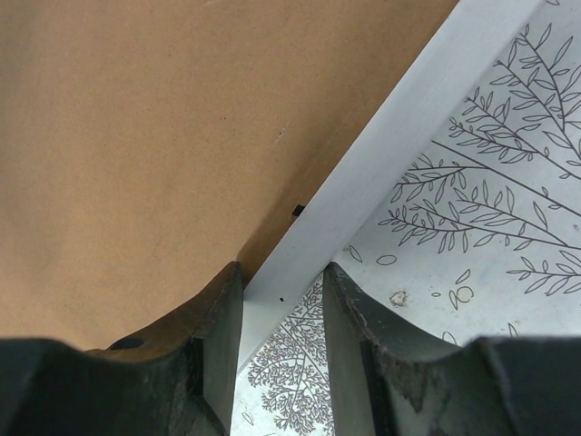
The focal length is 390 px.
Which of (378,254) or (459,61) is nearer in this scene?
(459,61)

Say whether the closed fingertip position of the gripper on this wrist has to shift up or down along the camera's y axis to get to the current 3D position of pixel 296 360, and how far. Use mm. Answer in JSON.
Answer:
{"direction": "down", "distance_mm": 42}

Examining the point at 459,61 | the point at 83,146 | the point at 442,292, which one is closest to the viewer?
the point at 459,61

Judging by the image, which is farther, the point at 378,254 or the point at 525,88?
the point at 378,254

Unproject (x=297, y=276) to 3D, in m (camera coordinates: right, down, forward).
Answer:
(0.002, 0.022, 0.146)

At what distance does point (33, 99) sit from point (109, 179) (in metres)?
0.052

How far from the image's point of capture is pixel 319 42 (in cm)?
13.6

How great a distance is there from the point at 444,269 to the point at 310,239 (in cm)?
5.1

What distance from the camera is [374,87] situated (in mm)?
134

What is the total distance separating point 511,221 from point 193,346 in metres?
0.116

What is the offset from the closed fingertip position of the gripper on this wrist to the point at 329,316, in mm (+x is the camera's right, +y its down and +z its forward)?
(15, 11, -26)

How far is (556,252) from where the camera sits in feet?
0.434

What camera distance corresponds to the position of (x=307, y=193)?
0.144 meters

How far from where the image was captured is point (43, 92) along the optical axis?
6.68 inches

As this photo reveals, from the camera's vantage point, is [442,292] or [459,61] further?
[442,292]

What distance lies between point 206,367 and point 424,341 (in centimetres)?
4.3

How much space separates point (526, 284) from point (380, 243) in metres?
0.052

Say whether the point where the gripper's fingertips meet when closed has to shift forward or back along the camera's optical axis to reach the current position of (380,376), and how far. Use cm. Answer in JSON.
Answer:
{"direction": "back", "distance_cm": 9.1}

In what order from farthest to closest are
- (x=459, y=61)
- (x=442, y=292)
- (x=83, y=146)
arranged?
1. (x=83, y=146)
2. (x=442, y=292)
3. (x=459, y=61)

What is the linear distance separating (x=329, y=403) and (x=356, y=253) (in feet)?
0.223

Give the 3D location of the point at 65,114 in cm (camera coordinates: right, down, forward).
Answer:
(-9.7, -4.5, 16.8)

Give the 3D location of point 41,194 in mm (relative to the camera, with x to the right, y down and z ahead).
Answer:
(-115, -11, 178)

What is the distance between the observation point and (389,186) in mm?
133

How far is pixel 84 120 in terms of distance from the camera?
165 millimetres

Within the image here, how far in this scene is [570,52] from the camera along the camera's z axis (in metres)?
0.124

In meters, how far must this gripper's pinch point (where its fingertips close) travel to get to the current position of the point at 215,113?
0.065

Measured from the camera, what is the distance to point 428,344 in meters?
0.072
